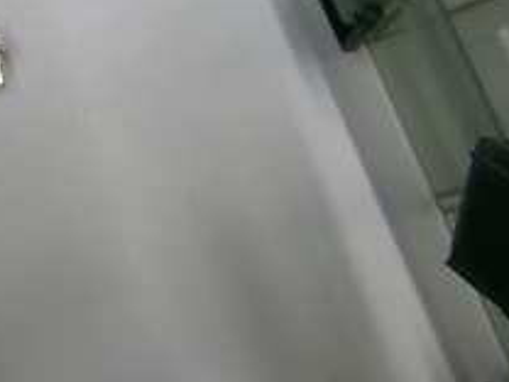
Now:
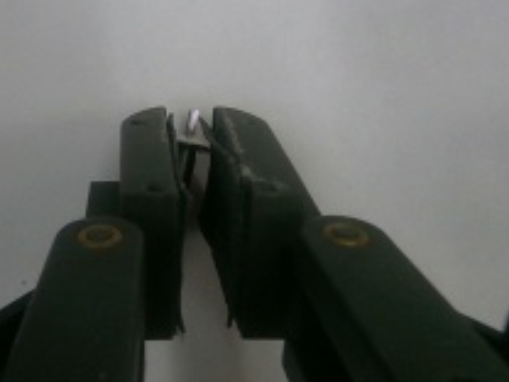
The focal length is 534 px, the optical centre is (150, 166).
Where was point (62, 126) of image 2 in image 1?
out of view
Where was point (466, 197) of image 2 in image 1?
[200, 44]
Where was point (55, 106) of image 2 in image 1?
out of view
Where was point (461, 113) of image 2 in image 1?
out of view
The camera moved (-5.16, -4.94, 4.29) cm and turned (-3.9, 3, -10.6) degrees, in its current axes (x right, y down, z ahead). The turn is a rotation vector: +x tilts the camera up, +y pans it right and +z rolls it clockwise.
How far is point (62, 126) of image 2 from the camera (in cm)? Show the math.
In image 1: out of view, so can't triangulate
Estimated depth ≈ 11.1 cm
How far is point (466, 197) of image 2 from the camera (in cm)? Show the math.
In image 1: (200, 44)
Lens distortion: small
Without the rotation = (200, 44) rotated by (3.9, -3, 10.6) degrees = (198, 15)
Parallax in x = 198 - 466 = -268 px
Pixels from centre = 198 - 150 = 48 px
Depth = (focal length * move right - pixels from centre * move ahead) / parallax = (534 * (-5.16) - 48 * 4.29) / (-268) = (-2755.44 - 205.92) / (-268) = -2961.36 / (-268) = 11.0 cm
